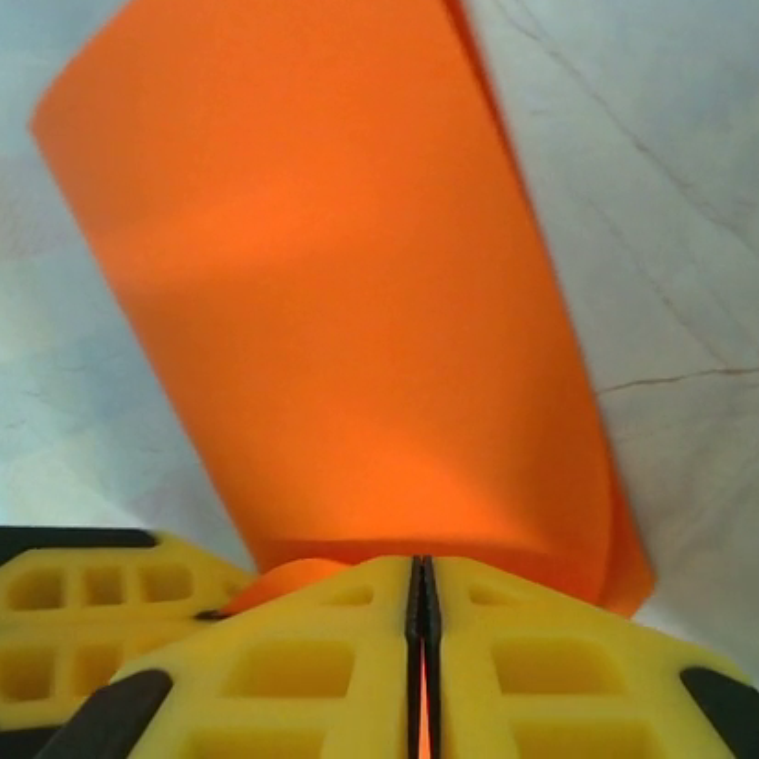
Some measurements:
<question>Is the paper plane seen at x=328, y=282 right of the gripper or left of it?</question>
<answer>Left</answer>
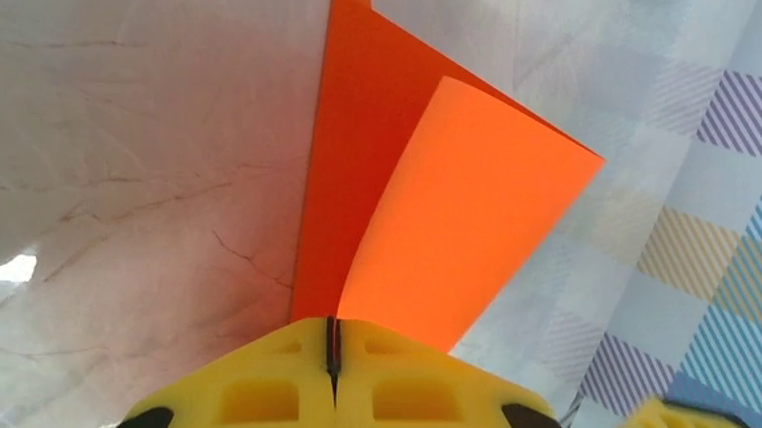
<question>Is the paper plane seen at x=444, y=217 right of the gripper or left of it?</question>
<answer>Right</answer>
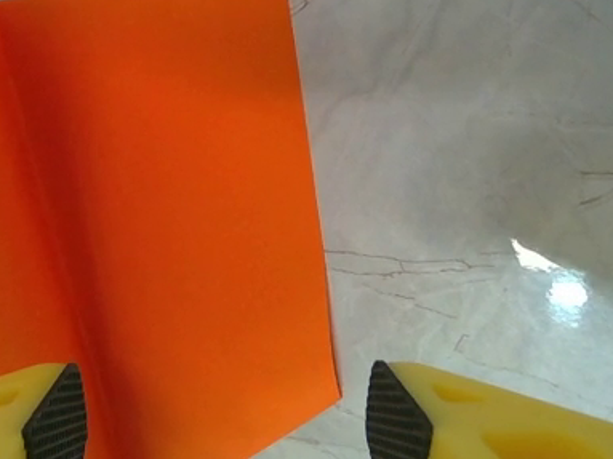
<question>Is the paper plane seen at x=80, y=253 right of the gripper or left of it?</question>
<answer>Left</answer>
